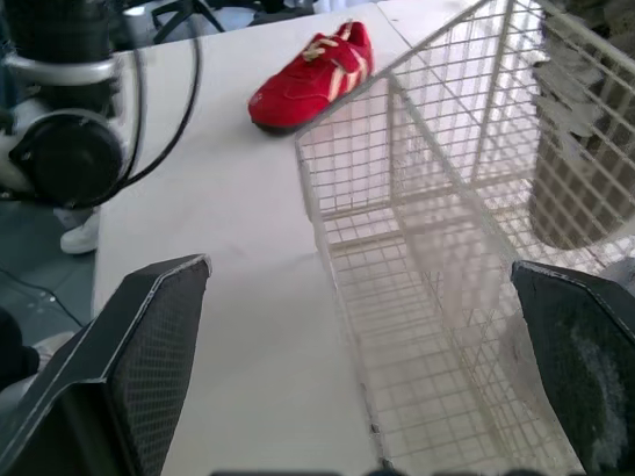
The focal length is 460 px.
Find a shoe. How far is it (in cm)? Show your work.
Position in the image: (336, 62)
Edges: (253, 122), (367, 37)
Span in the image = sqrt((367 - 253)^2 + (122 - 37)^2) = 142 px
Actual span: about 15.5 cm
Distance from the camera = focal length * actual span / span in the image = 460 * 15.5 / 142 = 50.2 cm
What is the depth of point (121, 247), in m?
0.391
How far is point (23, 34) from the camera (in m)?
0.264
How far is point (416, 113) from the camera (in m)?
0.242
